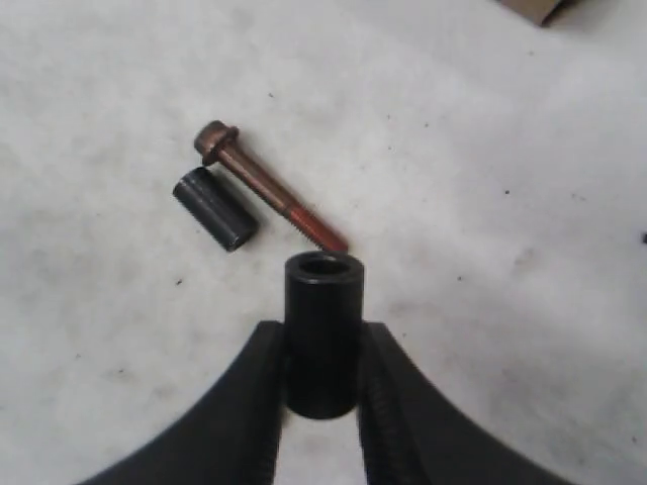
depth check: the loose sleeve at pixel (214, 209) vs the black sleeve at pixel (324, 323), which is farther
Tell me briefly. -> The loose sleeve is the farther one.
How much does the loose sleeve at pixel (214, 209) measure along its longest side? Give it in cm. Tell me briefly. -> My estimate is 3.4 centimetres.
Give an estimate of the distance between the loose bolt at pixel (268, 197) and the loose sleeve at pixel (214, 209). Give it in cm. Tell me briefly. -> Around 2.1 centimetres.
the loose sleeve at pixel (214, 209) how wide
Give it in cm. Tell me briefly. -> It measures about 1.7 centimetres.
